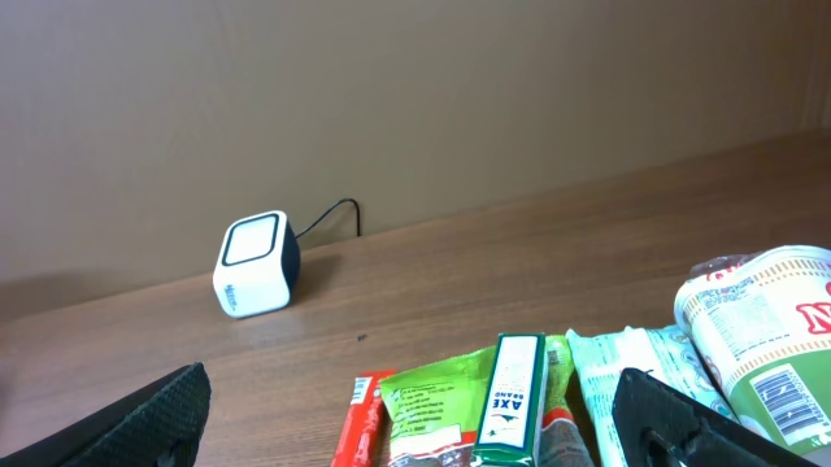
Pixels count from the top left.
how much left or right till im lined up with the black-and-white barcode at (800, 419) 0.181 metres to the right.
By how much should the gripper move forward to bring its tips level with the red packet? About 0.160 metres.
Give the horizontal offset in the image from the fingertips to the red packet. 0.036 metres to the left.
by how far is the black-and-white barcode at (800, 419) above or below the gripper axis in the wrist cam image 0.090 metres down.
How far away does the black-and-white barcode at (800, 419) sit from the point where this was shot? About 0.195 metres.
